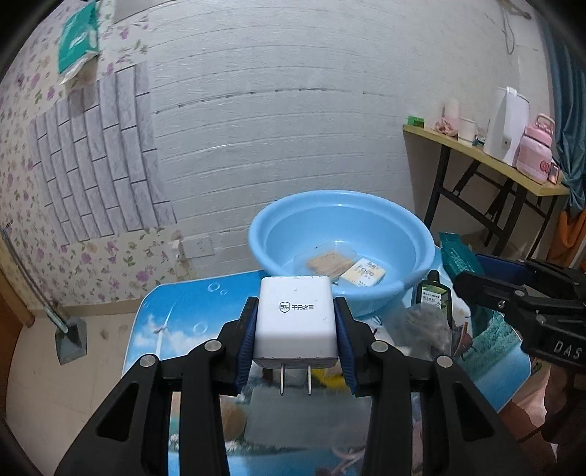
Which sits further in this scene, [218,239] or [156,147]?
[218,239]

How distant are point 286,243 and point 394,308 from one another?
0.195 m

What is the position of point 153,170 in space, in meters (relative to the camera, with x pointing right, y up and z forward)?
(-0.456, 0.242, 0.595)

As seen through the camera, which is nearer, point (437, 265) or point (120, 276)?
point (437, 265)

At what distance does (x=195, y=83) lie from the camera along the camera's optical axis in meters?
0.481

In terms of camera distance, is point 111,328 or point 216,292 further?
point 111,328

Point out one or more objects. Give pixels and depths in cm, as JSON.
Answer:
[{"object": "small box", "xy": [362, 272], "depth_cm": 31.7}, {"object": "table", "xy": [172, 322], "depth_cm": 27.9}]

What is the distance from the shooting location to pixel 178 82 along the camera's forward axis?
18.16 inches

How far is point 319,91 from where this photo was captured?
58.6cm

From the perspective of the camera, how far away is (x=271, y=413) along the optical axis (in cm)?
16.0

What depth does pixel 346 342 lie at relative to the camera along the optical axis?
0.080 m

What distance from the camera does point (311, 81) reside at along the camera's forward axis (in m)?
0.559

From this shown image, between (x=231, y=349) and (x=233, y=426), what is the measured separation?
144 millimetres

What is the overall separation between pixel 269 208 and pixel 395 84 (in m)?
0.710

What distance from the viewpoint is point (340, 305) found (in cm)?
10.1

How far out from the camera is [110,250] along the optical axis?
699 mm

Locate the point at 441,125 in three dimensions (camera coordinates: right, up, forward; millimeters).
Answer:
(546, 444, 616)

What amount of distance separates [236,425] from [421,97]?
3.430ft
